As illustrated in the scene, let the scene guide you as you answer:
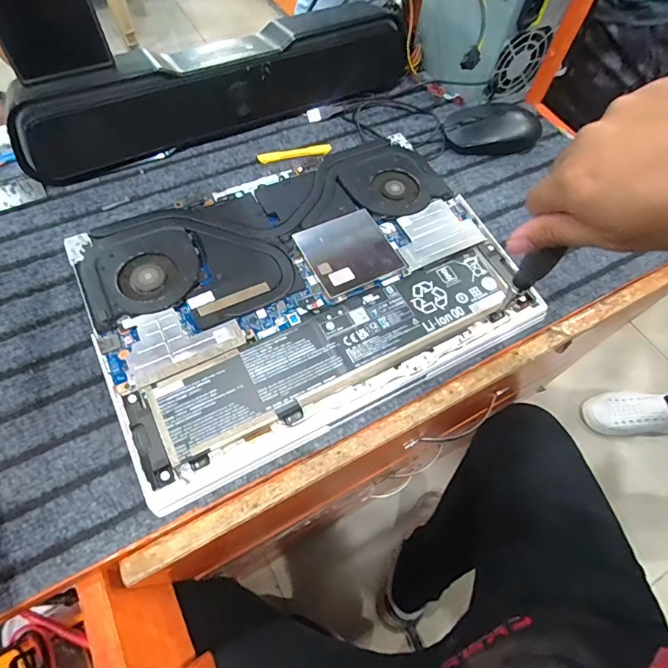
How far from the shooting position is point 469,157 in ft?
1.613

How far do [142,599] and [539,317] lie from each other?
1.350ft

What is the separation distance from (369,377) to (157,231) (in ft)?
0.755

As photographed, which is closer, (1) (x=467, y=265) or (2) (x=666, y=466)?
(1) (x=467, y=265)

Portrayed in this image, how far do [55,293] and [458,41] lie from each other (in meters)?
0.508

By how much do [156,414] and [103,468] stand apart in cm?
5.5

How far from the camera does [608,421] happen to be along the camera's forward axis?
1.147m

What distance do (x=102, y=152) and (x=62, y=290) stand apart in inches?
5.62

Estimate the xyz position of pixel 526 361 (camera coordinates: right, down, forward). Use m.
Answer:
(0.169, 0.023, 0.385)

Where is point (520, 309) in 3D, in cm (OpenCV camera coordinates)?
(16.6, -2.3, 39.0)

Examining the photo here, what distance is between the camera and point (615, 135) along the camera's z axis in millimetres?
215

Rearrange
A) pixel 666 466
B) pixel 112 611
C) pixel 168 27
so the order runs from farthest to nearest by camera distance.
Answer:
pixel 168 27, pixel 666 466, pixel 112 611

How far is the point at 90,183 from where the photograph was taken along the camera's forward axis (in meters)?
0.445

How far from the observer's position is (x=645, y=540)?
1.115 m

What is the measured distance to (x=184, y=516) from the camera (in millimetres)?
311

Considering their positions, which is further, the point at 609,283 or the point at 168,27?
the point at 168,27

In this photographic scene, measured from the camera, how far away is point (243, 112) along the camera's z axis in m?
0.453

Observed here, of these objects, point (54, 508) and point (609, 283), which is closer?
point (54, 508)

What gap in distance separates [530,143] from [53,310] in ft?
1.686

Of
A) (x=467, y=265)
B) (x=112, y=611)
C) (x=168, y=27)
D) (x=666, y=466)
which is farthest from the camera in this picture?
(x=168, y=27)

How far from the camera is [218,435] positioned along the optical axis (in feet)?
1.036

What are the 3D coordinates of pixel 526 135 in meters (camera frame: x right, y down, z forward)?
(0.215, -0.222, 0.483)

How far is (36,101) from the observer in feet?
1.263
